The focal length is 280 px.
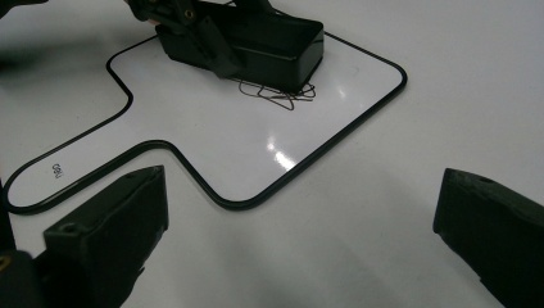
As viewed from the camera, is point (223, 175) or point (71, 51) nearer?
point (223, 175)

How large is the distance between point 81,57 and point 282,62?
8.04 inches

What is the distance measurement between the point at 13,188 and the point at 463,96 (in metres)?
0.287

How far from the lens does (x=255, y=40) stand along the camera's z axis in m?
0.189

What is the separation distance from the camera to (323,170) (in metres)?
0.157

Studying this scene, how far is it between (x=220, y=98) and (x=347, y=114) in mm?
89

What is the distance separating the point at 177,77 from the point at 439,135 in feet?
0.618

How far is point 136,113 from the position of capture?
7.82 inches

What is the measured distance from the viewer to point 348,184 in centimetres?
15.0

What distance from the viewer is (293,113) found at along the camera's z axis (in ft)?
0.598

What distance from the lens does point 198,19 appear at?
0.572 feet

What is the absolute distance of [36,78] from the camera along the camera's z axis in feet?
0.802

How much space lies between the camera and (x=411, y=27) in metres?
0.232

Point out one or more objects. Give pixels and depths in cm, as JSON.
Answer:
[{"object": "eraser", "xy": [270, 39], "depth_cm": 18.8}, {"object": "thin black scribble", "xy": [279, 95], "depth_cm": 19.4}]

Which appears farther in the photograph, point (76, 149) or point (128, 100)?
point (128, 100)

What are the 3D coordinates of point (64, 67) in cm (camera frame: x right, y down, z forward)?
(-18.7, -7.9, 25.1)

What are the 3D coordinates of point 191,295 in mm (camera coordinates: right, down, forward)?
(-35, 63, 124)

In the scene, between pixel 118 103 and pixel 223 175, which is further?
pixel 118 103
